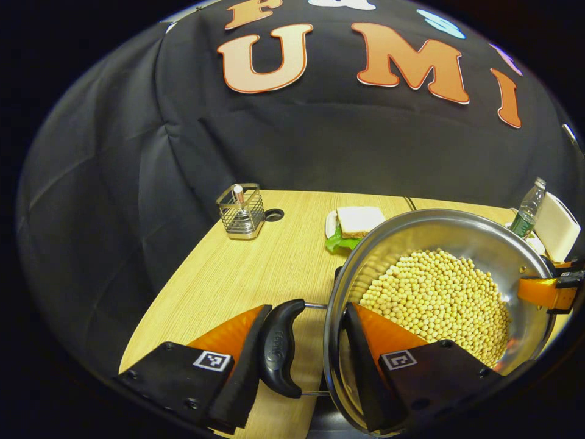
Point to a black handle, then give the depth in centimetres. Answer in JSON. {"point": [278, 356], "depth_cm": 8.2}
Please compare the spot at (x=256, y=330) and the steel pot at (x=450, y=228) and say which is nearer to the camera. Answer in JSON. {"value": "spot at (x=256, y=330)"}
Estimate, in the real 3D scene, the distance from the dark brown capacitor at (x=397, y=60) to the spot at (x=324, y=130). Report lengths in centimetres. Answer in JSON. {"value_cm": null}
